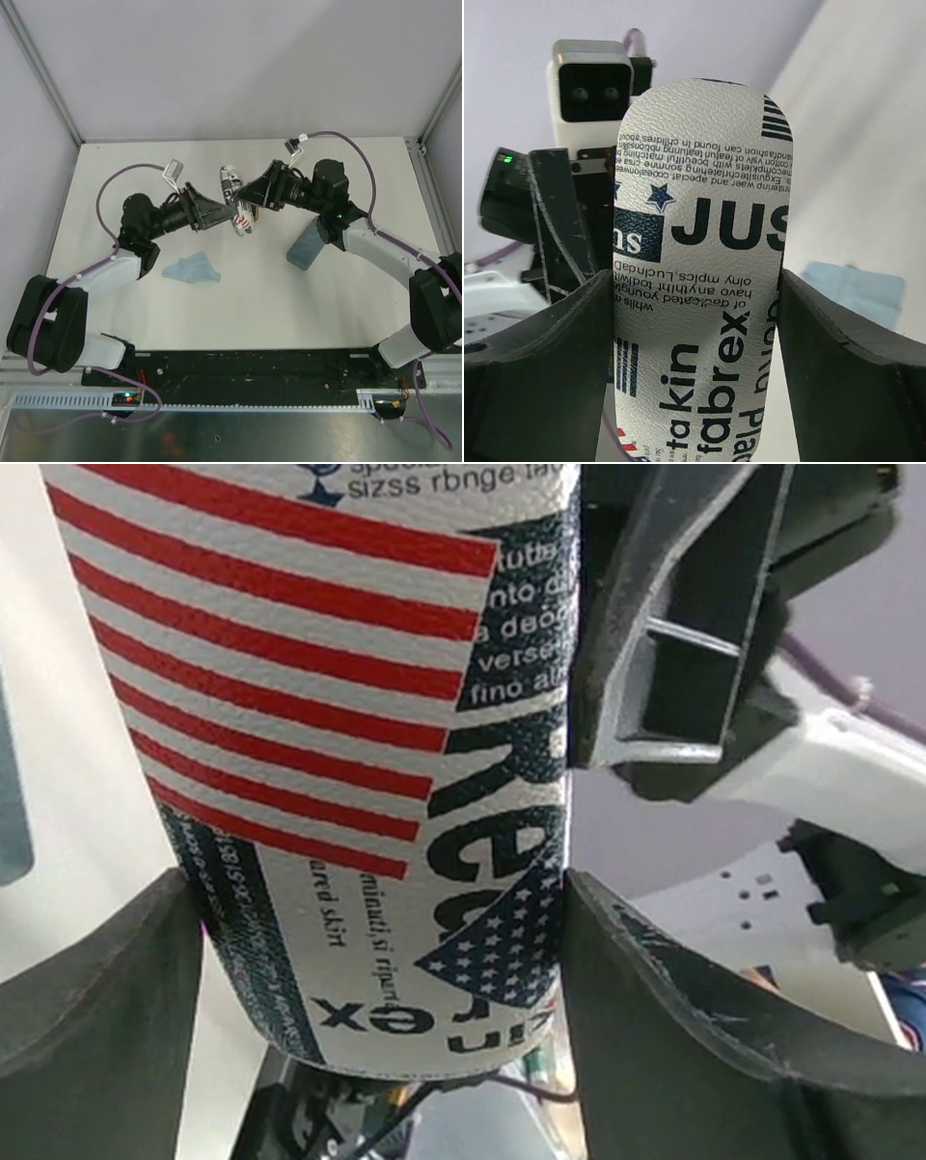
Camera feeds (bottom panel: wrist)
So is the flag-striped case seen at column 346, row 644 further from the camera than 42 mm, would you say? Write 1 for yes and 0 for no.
1
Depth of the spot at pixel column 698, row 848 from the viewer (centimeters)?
Around 82 cm
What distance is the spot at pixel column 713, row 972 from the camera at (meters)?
Around 0.10 m
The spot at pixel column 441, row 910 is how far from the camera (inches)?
Around 5 in
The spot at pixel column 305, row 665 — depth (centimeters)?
Around 10 cm
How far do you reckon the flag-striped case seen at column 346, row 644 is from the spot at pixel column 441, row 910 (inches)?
Around 2 in
